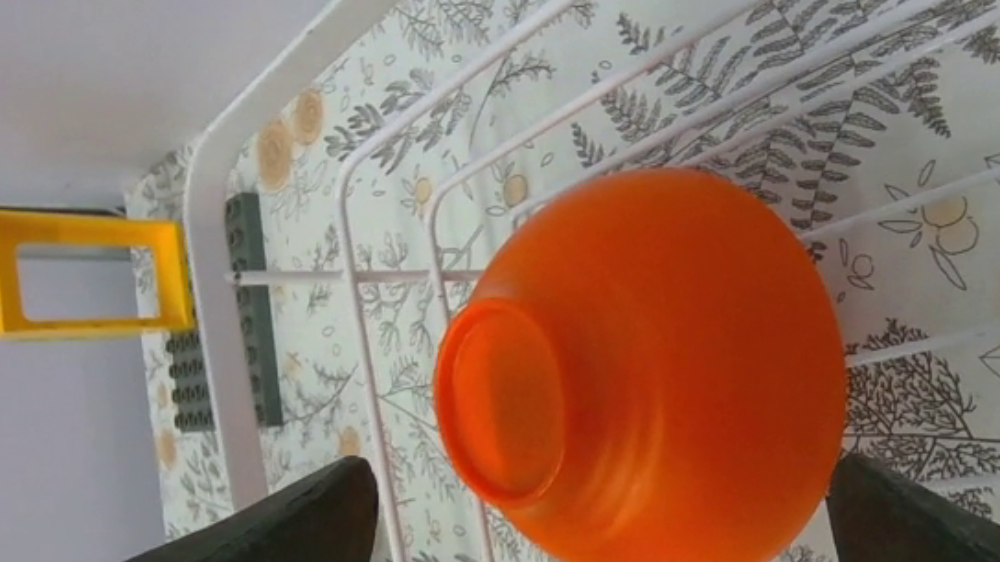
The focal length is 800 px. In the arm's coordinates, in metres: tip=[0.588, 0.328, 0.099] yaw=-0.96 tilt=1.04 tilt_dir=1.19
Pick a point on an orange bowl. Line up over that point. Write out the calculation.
Orange bowl: pixel (640, 359)
Spot straight below the gripper: (661, 461)
Gap right in the image ≈ -0.004 m
Gap up in the image ≈ 0.021 m
Image right, in the arm's axes = (cos(yaw), sin(yaw)) = (cos(-0.96), sin(-0.96)) = (0.574, -0.819)
Image up, in the arm's axes = (-sin(yaw), cos(yaw)) = (0.819, 0.574)
Move = gap right × image right + gap up × image up = -0.004 × (0.574, -0.819) + 0.021 × (0.819, 0.574) = (0.015, 0.015) m
New position = tip + move = (0.588, 0.328) + (0.015, 0.015) = (0.603, 0.343) m
Length of the move = √(0.015² + 0.015²) = 0.021 m
Lined up before moving (within 0.02 m)? 0.021 ≥ 0.02, so no
